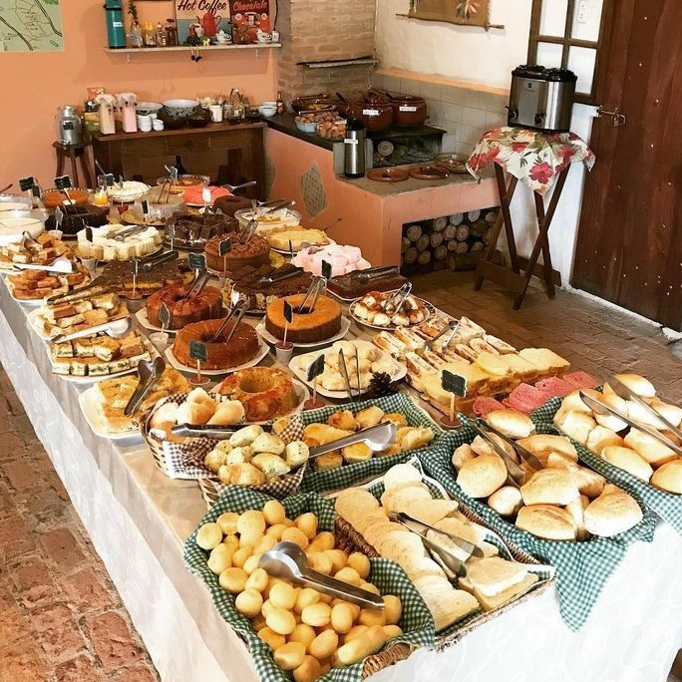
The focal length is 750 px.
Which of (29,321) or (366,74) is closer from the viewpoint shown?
(29,321)

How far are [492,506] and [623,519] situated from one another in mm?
278

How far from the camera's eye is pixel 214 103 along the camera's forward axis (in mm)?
6453

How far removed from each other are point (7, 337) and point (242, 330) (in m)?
1.37

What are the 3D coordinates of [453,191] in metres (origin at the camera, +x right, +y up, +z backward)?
(0.79, 1.06, -5.27)

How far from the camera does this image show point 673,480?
1.68m

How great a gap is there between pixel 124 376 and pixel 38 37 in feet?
14.8

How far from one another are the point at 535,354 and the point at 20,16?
16.7 ft

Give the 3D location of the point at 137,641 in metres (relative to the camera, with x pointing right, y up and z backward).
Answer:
(-0.67, -0.99, -2.48)

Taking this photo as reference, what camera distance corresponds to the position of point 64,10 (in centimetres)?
577

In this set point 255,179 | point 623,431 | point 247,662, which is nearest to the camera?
point 247,662

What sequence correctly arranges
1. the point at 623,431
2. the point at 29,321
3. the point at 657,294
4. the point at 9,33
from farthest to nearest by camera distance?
1. the point at 9,33
2. the point at 657,294
3. the point at 29,321
4. the point at 623,431

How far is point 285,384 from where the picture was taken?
2.20 metres

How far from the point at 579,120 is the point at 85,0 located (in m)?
3.87

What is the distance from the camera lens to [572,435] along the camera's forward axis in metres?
1.88

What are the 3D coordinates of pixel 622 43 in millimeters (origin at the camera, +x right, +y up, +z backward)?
(1712, 1809, -4507)

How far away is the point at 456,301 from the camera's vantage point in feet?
17.3

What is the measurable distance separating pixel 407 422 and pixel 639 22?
3526 mm

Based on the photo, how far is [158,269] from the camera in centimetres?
305

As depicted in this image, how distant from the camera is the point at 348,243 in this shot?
543cm

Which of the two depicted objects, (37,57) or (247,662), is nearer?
(247,662)

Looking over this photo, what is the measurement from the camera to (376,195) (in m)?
4.97
